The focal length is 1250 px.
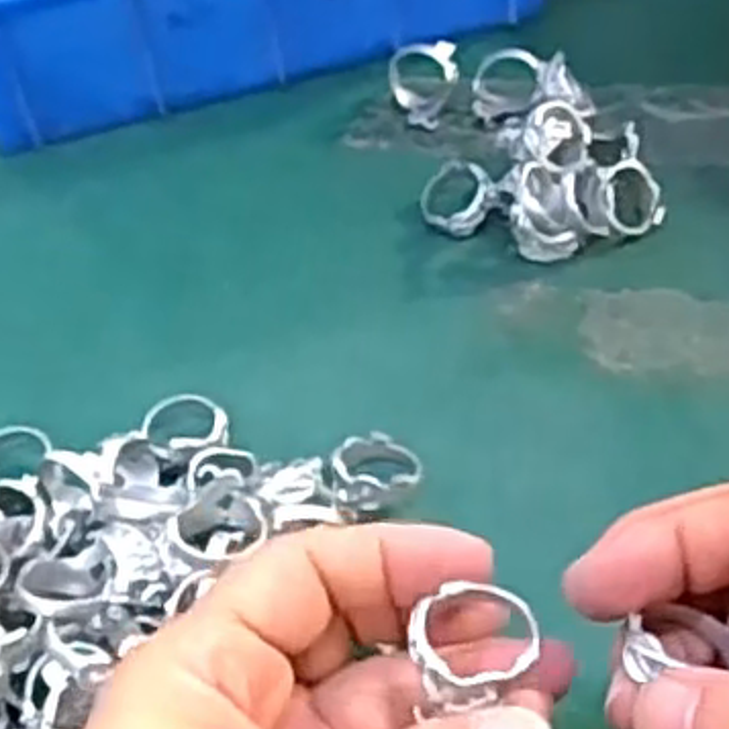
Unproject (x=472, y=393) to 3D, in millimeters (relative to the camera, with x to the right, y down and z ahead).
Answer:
(33, 9, 384)

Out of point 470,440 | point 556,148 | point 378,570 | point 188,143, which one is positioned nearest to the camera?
point 378,570

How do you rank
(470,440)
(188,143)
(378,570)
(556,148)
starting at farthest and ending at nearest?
(188,143)
(556,148)
(470,440)
(378,570)

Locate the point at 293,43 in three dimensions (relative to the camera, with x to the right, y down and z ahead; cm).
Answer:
(-2.7, -12.0, 46.7)

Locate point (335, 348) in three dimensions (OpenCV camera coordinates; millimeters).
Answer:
(-9, -5, 403)

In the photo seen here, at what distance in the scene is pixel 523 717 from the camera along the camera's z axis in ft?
0.760

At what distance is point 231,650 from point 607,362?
7.39 inches

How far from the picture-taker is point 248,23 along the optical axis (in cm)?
45.4

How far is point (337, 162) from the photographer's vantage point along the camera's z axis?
0.453 meters

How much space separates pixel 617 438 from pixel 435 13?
192mm

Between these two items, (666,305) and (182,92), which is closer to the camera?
(666,305)

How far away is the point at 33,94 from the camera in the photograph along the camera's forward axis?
0.445m

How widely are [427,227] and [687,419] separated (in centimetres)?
11.3

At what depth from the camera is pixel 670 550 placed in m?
0.241

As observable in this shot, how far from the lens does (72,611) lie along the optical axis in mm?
320

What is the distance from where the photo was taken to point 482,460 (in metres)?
0.368

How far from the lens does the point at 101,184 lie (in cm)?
45.7

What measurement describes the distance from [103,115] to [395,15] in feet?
0.377

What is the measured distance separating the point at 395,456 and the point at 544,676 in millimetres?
126

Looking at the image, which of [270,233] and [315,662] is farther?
[270,233]

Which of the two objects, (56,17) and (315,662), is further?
(56,17)

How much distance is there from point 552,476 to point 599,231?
0.308 feet

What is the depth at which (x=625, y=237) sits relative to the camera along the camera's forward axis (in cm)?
41.5
